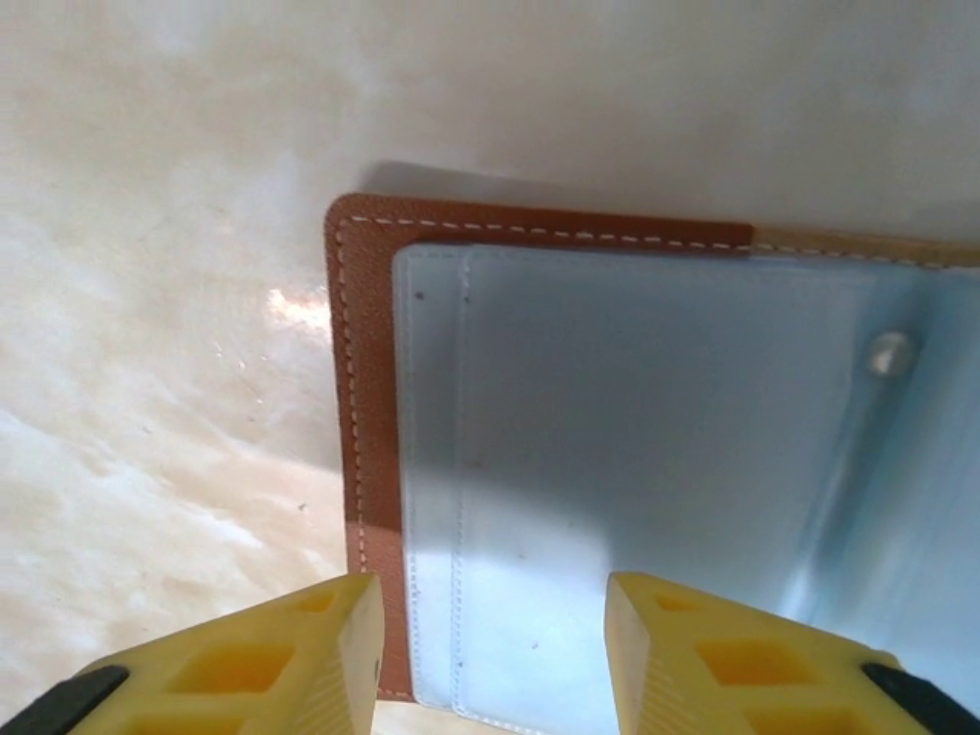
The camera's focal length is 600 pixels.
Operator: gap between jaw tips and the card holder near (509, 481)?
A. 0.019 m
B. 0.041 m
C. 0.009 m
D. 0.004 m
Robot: A. 0.019 m
